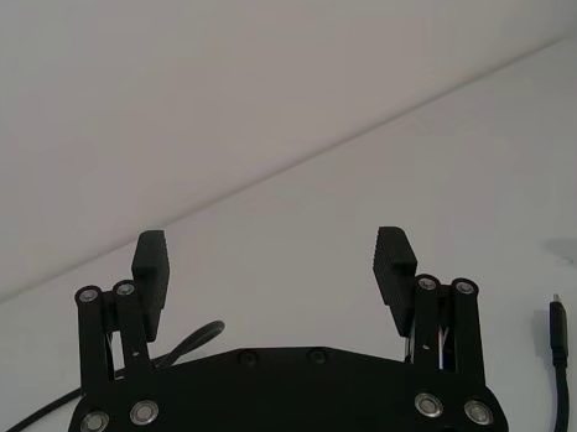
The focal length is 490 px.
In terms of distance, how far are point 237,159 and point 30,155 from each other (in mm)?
205

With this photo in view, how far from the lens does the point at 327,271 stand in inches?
15.54

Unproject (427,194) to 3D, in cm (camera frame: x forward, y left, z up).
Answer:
(48.1, -13.4, 2.1)

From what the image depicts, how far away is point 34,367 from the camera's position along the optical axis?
35.1cm

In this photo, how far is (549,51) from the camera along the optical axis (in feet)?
2.689

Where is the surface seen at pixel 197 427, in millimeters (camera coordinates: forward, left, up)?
(101, 19, -44)

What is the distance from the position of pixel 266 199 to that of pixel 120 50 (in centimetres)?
20.4

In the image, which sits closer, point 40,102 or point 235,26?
point 40,102

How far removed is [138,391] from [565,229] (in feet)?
1.333

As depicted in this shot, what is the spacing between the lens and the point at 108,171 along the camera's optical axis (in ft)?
1.412

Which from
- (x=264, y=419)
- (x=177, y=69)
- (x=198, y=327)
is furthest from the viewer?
(x=177, y=69)

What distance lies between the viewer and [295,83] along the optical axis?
530 millimetres

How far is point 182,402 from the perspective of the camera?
105 millimetres

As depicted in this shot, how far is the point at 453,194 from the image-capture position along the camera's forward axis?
1.561ft

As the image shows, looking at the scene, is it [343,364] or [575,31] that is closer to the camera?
[343,364]

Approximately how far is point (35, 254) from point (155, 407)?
1.200 feet

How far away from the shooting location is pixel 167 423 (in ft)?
0.335

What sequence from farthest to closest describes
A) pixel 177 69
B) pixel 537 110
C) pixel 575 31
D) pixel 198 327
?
pixel 575 31 > pixel 537 110 > pixel 177 69 > pixel 198 327

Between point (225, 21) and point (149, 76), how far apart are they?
9.3cm

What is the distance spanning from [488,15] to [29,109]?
24.61 inches

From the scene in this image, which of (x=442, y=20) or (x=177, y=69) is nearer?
(x=177, y=69)

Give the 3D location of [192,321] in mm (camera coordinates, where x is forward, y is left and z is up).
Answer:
(364, 72, -79)

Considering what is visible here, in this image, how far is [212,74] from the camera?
1.520 ft
